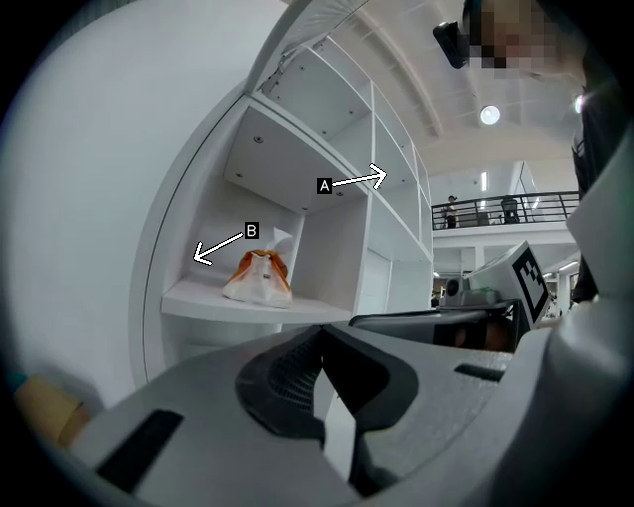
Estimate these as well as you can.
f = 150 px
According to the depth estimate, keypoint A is 60.8 centimeters from the camera.
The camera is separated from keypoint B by 28.3 centimeters.
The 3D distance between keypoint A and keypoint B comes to 76.4 centimeters.
